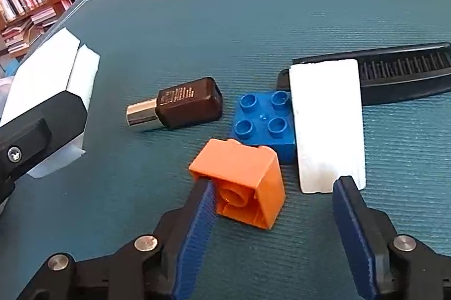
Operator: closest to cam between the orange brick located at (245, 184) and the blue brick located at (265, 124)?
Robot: The orange brick
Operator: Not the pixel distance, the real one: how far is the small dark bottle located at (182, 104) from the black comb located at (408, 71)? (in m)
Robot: 0.122 m
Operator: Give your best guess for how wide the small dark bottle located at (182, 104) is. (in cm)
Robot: 2.5 cm
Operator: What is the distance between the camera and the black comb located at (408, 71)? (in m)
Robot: 0.147 m
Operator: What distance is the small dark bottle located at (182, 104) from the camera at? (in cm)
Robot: 16.5 cm
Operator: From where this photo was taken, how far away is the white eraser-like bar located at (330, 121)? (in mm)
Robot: 128 mm
